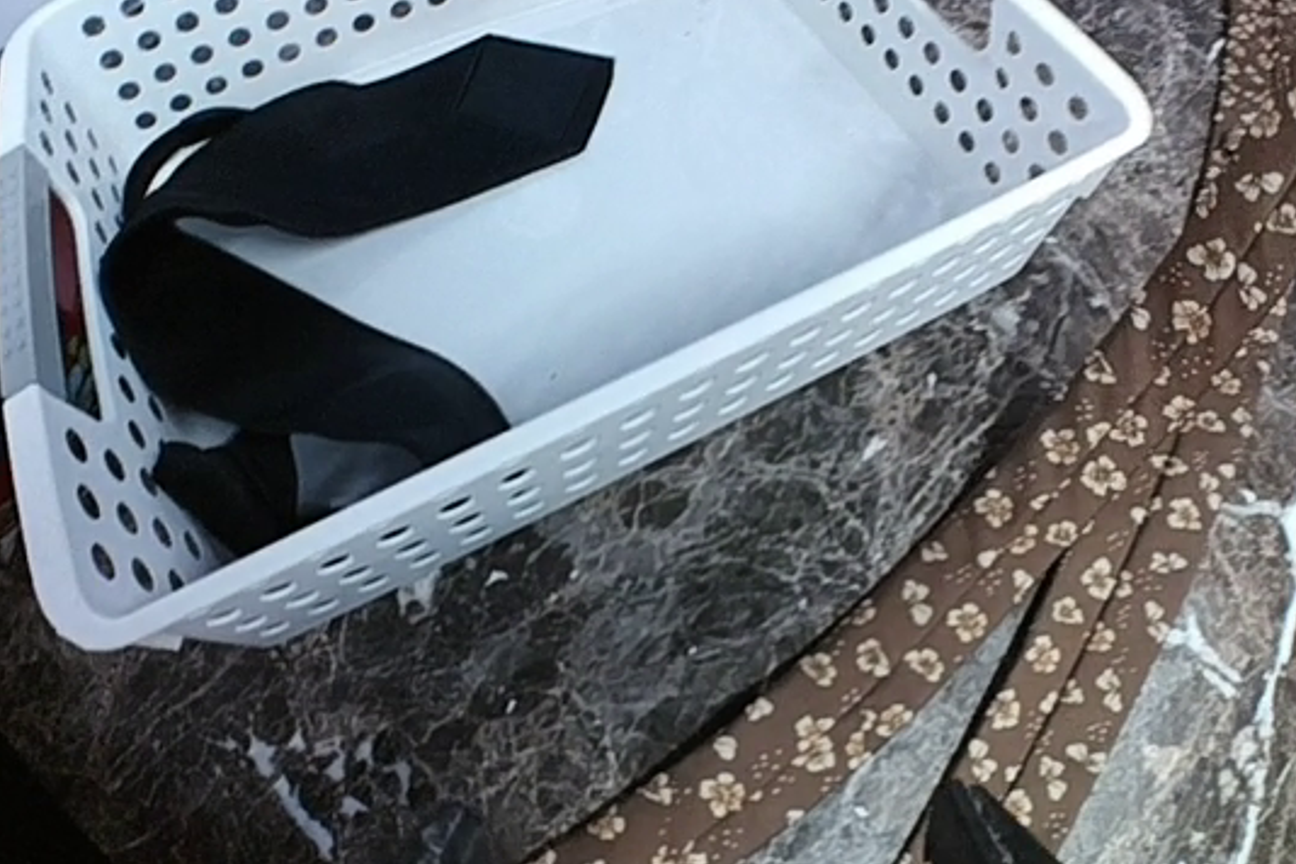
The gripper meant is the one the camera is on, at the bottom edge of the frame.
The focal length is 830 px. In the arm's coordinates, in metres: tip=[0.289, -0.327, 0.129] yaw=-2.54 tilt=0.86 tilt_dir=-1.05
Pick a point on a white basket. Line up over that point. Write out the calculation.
White basket: at (809, 173)
Where the gripper would land: (671, 801)
Error right in the image ≈ 0.048 m
Error up in the image ≈ 0.197 m
Image right, in the arm's axes = (cos(yaw), sin(yaw)) = (cos(-2.54), sin(-2.54)) = (-0.824, -0.566)
Image up, in the arm's axes = (-sin(yaw), cos(yaw)) = (0.566, -0.824)
Move = error right * image right + error up * image up = 0.048 * (-0.824, -0.566) + 0.197 * (0.566, -0.824) = (0.072, -0.189) m
Target = tip + move = (0.289, -0.327) + (0.072, -0.189) = (0.361, -0.516) m
Distance to move = sqrt(0.072^2 + (-0.189)^2) = 0.202 m
Lined up already (within 0.02 m)? 0.202 >= 0.02, so no
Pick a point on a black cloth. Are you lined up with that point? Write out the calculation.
Black cloth: at (331, 161)
Where the gripper would land: (671, 801)
Error right in the image ≈ -0.115 m
Error up in the image ≈ 0.191 m
Image right, in the arm's axes = (cos(yaw), sin(yaw)) = (cos(-2.54), sin(-2.54)) = (-0.824, -0.566)
Image up, in the arm's axes = (-sin(yaw), cos(yaw)) = (0.566, -0.824)
Move = error right * image right + error up * image up = -0.115 * (-0.824, -0.566) + 0.191 * (0.566, -0.824) = (0.203, -0.092) m
Target = tip + move = (0.289, -0.327) + (0.203, -0.092) = (0.492, -0.419) m
Distance to move = sqrt(0.203^2 + (-0.092)^2) = 0.223 m
Lined up (within 0.02 m)? 0.223 >= 0.02, so no
